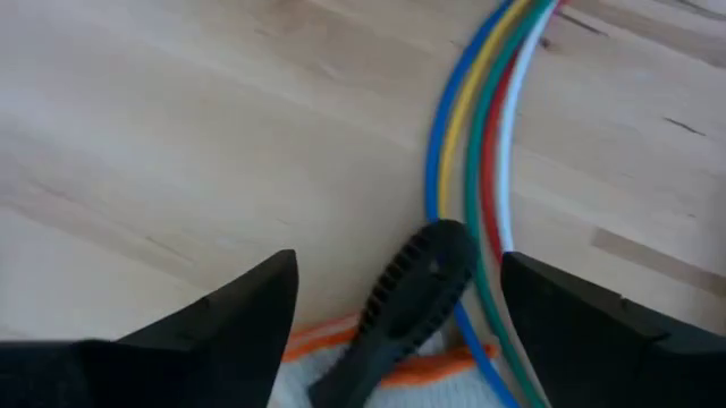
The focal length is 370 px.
does the spot at (551,226) exceed 0.3 m in distance from the camera
No.
I need to know: is the spot at (352,94) over 0.073 m from the camera?
Yes.
Give me the direct distance from the spot at (687,334) to the spot at (352,94). [m] Reply in plain English.
A string stretched from the spot at (687,334) to the spot at (352,94) would measure 0.131 m.
Tell me which of the spot at (687,334) and the spot at (247,146) sits nearer to the lens. Reply in plain English.
In this photo, of the spot at (687,334) and the spot at (247,146), the one closer to the camera is the spot at (687,334).
Could you estimate how far the spot at (210,320) is from the camera (m)? Reply in plain English.
The camera sees the spot at (210,320) at a depth of 0.065 m.
Tell me the distance from the viewpoint to the spot at (431,215). [m] Reply in plain English.
The spot at (431,215) appears at a camera distance of 0.148 m.
Estimate depth: the spot at (103,326). [m] Reply in plain English.
From the look of it, the spot at (103,326) is 0.147 m from the camera.
Estimate the true distance between the spot at (247,146) and the spot at (551,226). [m] Reply in plain English.
The distance separating the spot at (247,146) and the spot at (551,226) is roughly 0.130 m.
